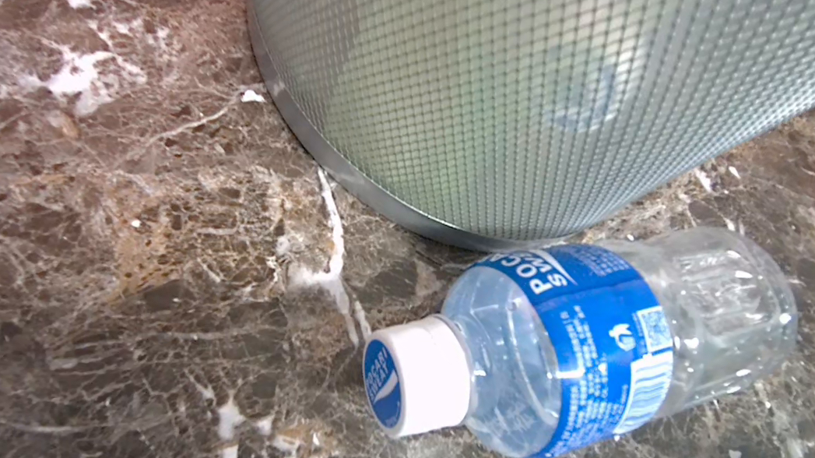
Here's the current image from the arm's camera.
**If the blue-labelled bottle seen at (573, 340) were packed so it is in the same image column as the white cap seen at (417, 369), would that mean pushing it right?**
no

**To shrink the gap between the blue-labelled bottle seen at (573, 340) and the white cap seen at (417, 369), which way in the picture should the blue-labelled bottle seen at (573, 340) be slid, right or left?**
left

